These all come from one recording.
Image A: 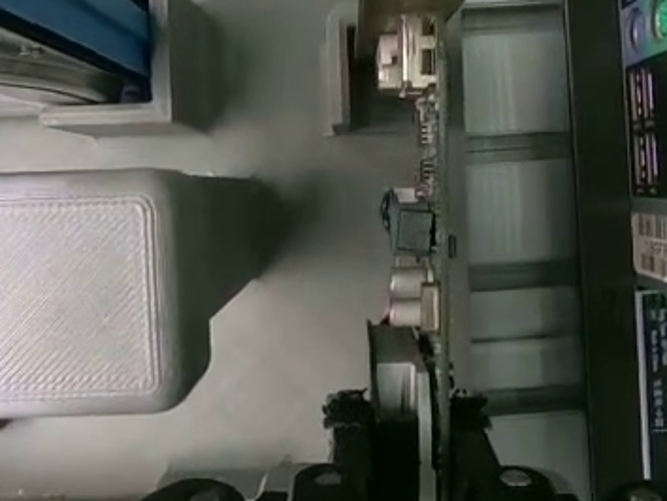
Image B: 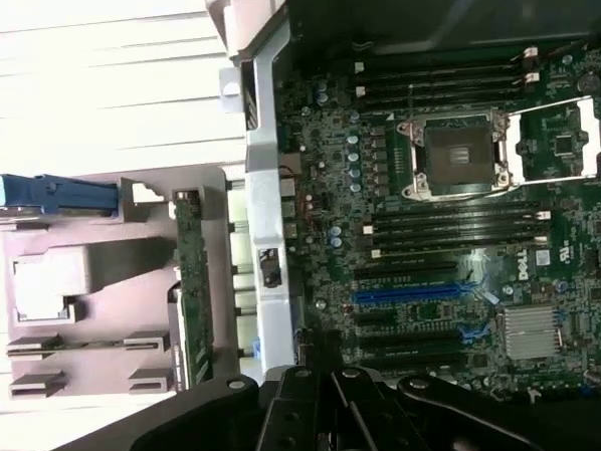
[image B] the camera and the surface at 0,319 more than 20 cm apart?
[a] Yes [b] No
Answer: a
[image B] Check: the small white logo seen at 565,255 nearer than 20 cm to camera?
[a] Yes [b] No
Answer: b
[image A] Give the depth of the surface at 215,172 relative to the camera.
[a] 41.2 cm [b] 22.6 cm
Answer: b
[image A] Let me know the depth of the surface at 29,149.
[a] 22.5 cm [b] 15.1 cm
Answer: a
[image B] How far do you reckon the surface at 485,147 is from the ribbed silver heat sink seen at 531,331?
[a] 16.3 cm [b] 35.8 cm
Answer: a
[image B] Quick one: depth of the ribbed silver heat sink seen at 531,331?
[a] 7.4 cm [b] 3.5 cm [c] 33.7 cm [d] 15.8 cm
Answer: c
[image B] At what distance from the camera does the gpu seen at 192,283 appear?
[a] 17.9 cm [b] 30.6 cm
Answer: b
